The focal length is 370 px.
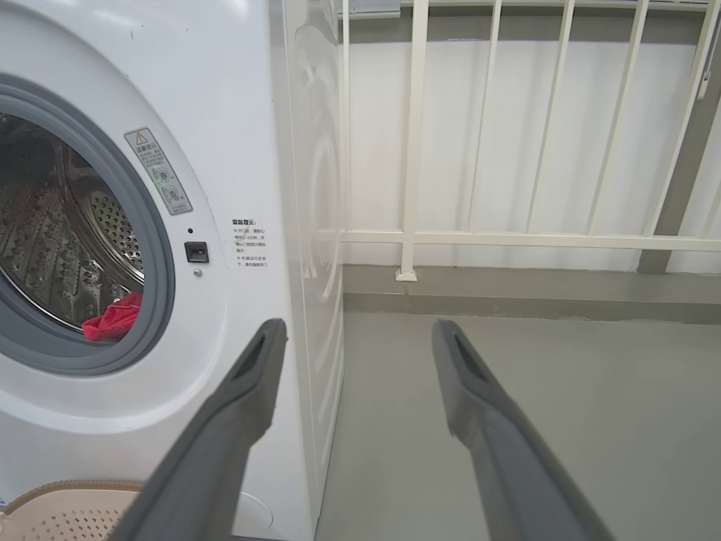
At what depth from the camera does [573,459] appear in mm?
665

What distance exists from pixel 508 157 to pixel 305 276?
37.23 inches

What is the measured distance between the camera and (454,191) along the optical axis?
1.160 meters

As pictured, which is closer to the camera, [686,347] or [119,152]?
[119,152]

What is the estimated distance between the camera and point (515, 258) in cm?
128.8

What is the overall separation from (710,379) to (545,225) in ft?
1.883

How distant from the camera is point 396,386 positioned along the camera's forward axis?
33.15 inches

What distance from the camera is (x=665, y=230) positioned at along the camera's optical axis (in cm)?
119.9

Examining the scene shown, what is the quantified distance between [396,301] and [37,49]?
97.9cm

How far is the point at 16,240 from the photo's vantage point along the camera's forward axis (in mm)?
541

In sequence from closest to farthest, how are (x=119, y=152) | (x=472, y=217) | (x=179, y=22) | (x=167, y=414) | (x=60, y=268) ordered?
(x=179, y=22), (x=119, y=152), (x=167, y=414), (x=60, y=268), (x=472, y=217)

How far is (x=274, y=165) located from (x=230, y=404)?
26.7 cm

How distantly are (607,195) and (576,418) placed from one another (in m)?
0.767

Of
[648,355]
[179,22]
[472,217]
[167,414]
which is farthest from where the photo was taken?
[472,217]

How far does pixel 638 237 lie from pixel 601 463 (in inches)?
31.37

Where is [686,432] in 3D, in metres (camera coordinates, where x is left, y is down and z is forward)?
(-0.635, 0.316, 0.712)

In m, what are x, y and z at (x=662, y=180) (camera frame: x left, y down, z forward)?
(-0.912, -0.271, 1.114)

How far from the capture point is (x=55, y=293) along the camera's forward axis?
584 mm

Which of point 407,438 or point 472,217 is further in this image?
point 472,217

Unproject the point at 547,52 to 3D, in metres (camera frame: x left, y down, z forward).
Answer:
(-0.519, -0.602, 1.014)

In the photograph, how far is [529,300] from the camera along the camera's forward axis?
1.119 m

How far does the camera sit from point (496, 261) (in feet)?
4.246

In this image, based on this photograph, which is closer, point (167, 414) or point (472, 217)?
point (167, 414)
